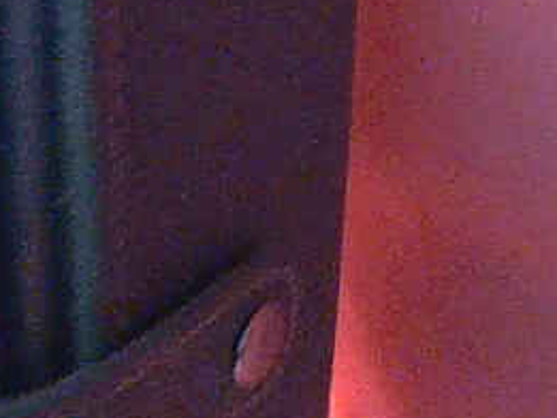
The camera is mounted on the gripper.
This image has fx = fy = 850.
The dark teal flat square @ [152, 190] lies at roughly 3.1 inches from the camera.
Measured from the camera, the surface at [208, 163] is 3.4 inches away.
The real-world distance between the dark teal flat square @ [152, 190] and the surface at [135, 65] is approximately 0.5 inches.
The camera's distance to the surface at [182, 210] comes out to 3.3 inches.
